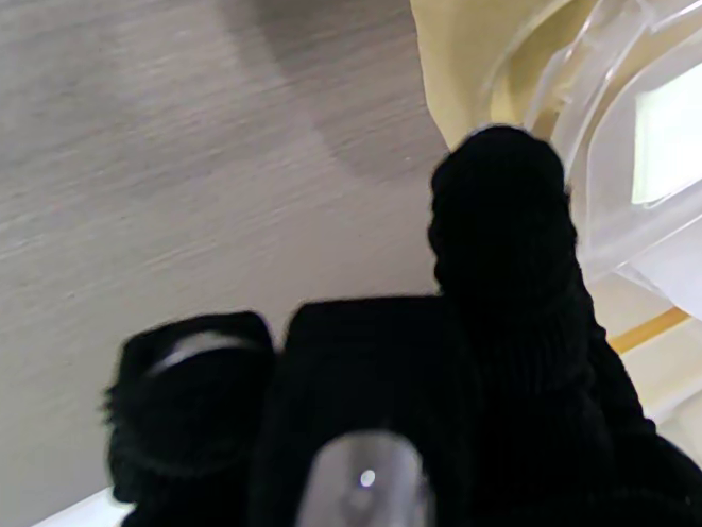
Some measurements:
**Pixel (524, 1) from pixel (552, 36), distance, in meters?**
roughly 0.010 m

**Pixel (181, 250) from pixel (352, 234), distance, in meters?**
roughly 0.066 m

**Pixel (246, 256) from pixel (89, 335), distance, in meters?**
roughly 0.058 m

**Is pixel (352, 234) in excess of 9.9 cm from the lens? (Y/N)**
Y

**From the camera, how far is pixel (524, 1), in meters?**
Approximately 0.115 m.

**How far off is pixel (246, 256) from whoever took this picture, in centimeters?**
That's 23.2 cm.

